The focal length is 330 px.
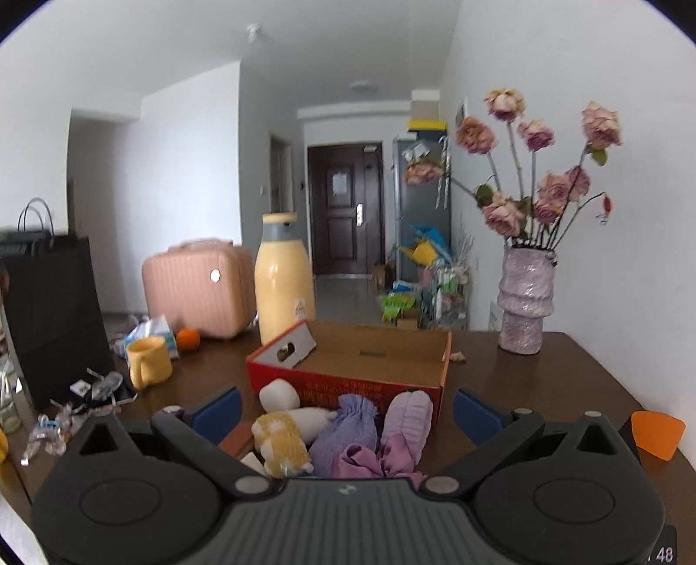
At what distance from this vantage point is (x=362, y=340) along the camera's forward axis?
70.4cm

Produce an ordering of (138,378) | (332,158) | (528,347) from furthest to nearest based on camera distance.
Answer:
1. (332,158)
2. (528,347)
3. (138,378)

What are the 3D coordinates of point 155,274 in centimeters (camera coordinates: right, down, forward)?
(-52.1, -9.9, 75.3)

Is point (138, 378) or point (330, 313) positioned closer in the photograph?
point (138, 378)

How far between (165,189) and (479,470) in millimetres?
3671

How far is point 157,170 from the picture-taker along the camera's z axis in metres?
2.80

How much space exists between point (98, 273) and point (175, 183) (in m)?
1.79

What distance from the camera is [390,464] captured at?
0.32 metres

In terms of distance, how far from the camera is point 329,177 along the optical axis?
185.30 inches

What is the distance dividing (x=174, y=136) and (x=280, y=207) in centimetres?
174.6

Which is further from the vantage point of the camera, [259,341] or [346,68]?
[346,68]

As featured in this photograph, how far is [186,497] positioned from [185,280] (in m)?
0.81

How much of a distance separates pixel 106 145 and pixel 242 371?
13.538 ft

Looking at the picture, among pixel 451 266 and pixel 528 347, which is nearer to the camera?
pixel 528 347

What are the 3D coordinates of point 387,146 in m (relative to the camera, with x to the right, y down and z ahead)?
(0.563, -2.482, 4.404)

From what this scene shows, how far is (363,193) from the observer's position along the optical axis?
15.415ft

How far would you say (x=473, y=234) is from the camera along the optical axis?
81.60 inches

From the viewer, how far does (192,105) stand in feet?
8.33

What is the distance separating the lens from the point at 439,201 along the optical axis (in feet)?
9.84

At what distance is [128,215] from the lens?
118.30 inches

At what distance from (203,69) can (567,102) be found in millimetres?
3290

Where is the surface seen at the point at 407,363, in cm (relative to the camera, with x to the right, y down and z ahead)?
(11.9, 10.7, 65.6)

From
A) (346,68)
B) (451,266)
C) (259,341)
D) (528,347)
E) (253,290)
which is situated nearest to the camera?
(528,347)
